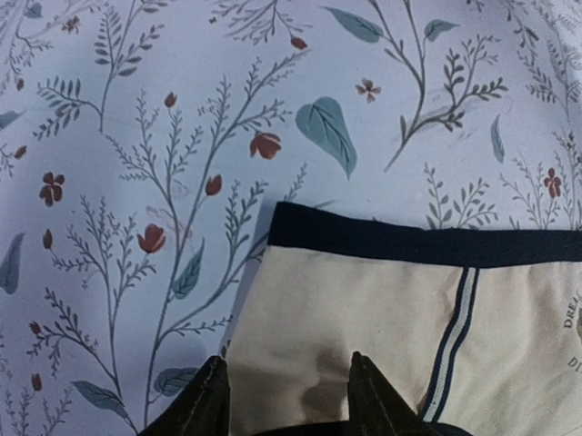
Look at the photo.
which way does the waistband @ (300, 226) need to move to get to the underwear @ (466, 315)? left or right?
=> right
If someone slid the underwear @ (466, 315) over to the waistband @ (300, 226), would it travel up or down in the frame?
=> up
